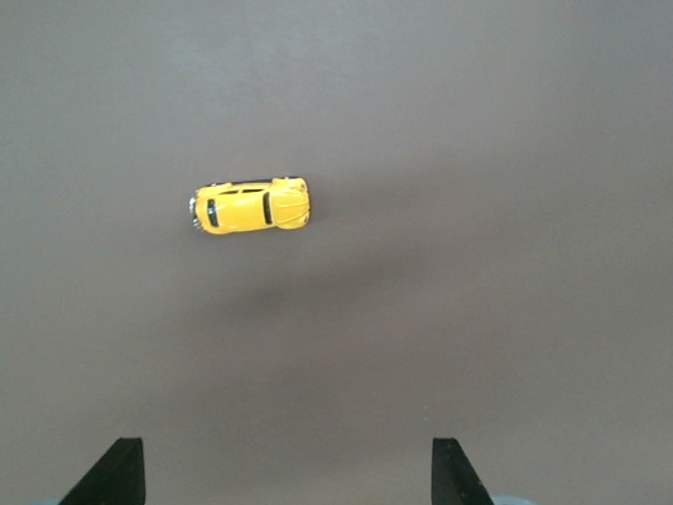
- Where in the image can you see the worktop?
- (x=330, y=333)
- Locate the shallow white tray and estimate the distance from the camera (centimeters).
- There isn't a shallow white tray in this view.
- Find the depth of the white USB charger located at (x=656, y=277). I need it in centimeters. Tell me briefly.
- I can't answer that: there isn't a white USB charger in the photo.
